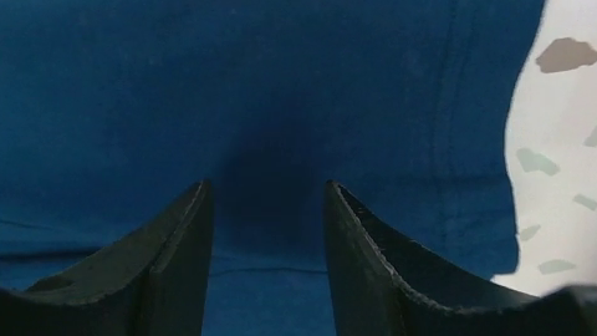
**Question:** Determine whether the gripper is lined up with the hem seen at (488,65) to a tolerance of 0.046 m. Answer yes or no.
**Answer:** No

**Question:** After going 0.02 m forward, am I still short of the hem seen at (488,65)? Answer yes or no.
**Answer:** Yes

